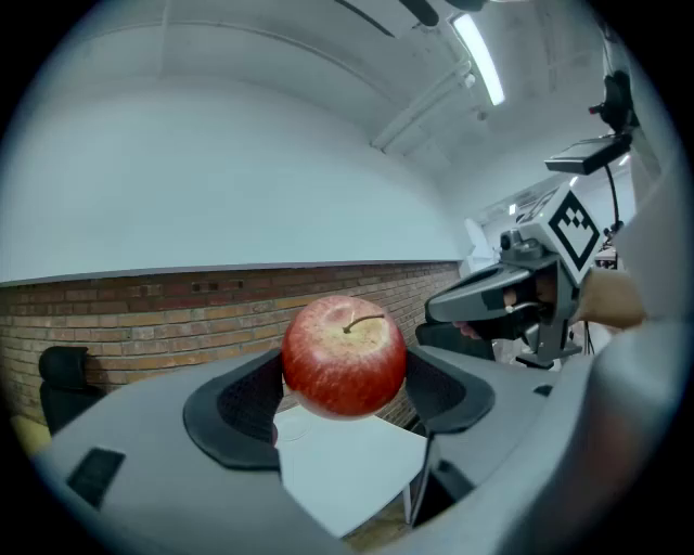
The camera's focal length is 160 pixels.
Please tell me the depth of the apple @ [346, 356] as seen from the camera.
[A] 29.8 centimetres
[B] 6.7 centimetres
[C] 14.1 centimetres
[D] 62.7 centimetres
B
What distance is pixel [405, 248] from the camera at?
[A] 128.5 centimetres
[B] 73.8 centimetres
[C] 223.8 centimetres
A
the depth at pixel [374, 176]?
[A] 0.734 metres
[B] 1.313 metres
B
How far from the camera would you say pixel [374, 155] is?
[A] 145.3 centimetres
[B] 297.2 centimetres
A
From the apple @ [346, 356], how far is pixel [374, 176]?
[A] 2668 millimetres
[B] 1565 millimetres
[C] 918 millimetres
B
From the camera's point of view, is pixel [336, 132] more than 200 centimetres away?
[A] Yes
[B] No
B
